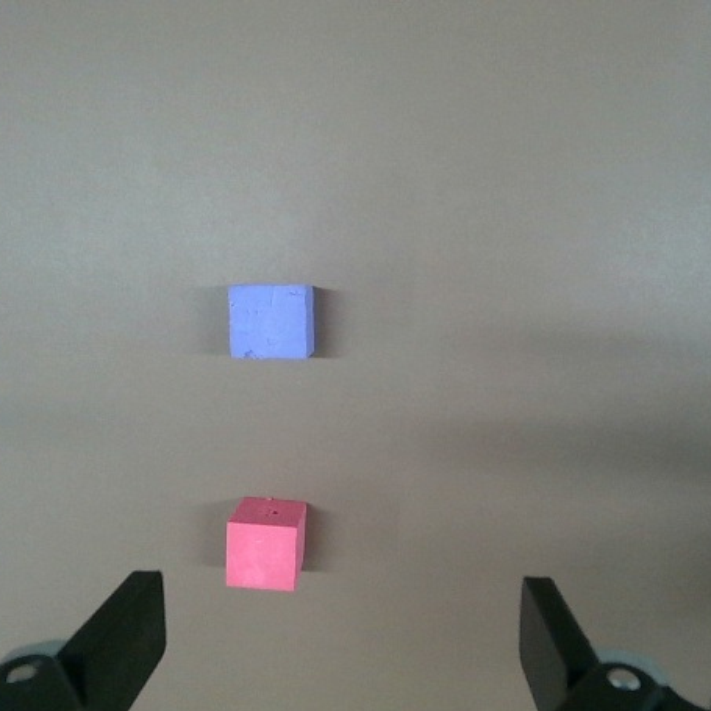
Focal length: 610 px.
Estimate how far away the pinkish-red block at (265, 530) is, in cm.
54.2
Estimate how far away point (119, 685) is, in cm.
12.5
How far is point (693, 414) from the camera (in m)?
0.555
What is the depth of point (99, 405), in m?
0.558
